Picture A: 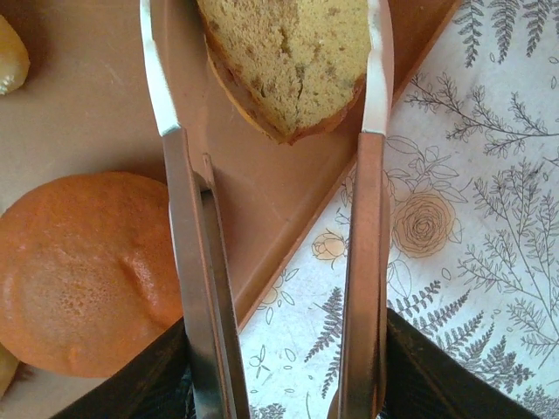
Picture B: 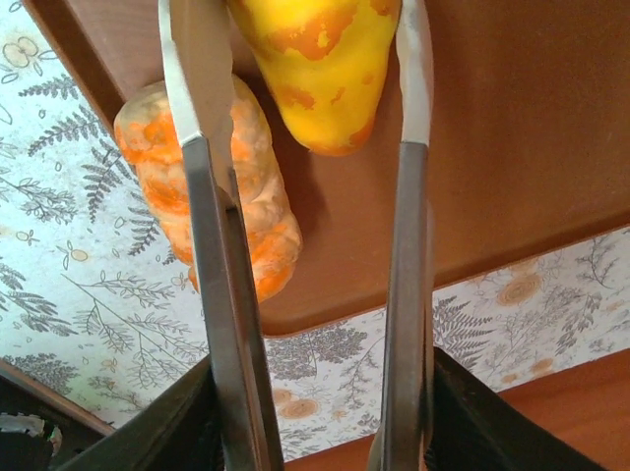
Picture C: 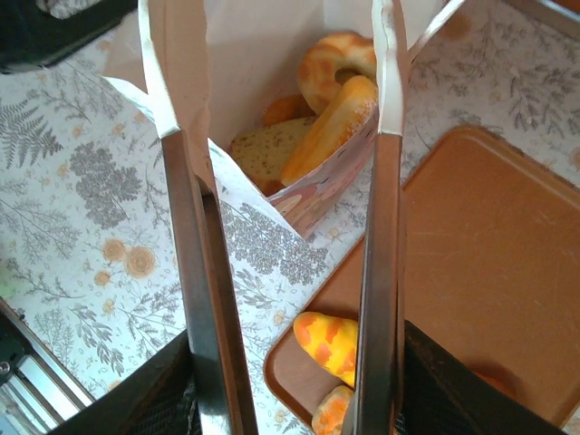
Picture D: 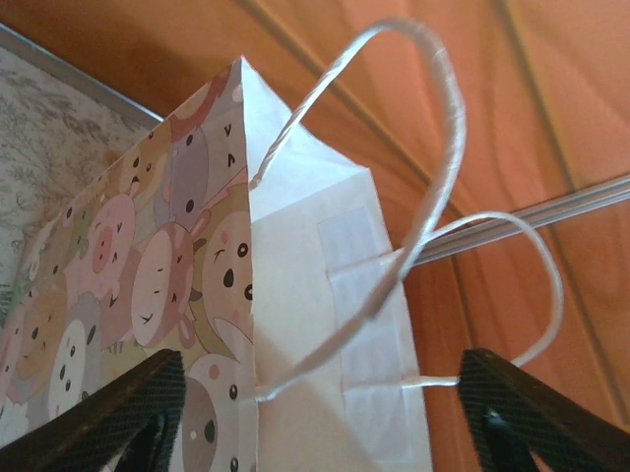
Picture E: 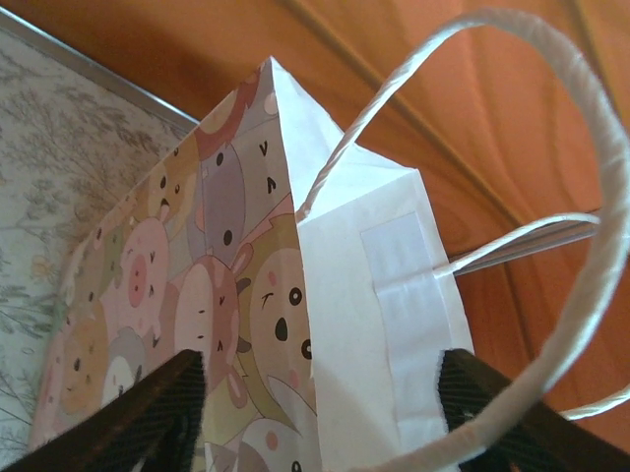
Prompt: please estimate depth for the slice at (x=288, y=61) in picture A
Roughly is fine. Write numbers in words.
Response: twelve centimetres

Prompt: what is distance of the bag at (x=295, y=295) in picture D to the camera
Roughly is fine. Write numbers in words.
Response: twenty-seven centimetres

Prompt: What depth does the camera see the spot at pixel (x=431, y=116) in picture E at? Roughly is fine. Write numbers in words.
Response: fifty-two centimetres

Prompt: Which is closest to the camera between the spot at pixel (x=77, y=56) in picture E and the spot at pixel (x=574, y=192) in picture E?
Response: the spot at pixel (x=77, y=56) in picture E

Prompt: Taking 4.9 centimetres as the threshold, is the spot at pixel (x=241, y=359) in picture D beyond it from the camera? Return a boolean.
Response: true

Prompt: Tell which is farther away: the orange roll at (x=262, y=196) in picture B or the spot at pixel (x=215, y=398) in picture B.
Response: the orange roll at (x=262, y=196) in picture B

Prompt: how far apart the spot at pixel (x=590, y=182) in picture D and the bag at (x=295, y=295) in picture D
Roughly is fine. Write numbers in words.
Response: seventy-one centimetres

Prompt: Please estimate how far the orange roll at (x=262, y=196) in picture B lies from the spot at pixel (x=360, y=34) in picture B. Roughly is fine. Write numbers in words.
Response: seven centimetres

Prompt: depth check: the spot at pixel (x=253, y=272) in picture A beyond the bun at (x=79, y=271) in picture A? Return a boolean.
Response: true

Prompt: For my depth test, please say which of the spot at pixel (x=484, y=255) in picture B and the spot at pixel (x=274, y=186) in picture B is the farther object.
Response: the spot at pixel (x=484, y=255) in picture B

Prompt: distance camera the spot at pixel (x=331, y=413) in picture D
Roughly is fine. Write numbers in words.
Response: twenty-four centimetres

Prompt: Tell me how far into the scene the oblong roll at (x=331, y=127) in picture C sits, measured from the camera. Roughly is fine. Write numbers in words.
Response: twenty-eight centimetres

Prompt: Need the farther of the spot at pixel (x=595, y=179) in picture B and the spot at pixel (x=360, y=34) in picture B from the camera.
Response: the spot at pixel (x=595, y=179) in picture B

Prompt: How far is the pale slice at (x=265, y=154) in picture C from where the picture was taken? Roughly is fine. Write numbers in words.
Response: thirty-four centimetres

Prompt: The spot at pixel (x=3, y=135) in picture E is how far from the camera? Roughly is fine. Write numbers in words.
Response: thirty-one centimetres

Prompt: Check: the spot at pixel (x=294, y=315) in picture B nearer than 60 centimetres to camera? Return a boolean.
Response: true

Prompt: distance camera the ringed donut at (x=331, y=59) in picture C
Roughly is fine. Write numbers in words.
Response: thirty-five centimetres

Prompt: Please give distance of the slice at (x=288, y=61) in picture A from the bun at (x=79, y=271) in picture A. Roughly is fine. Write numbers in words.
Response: eleven centimetres

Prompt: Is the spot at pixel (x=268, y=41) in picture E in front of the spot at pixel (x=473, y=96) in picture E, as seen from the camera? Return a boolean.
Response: true

